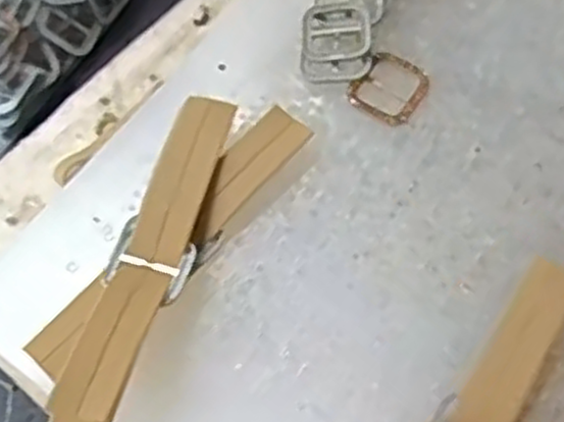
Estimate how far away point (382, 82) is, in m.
0.303
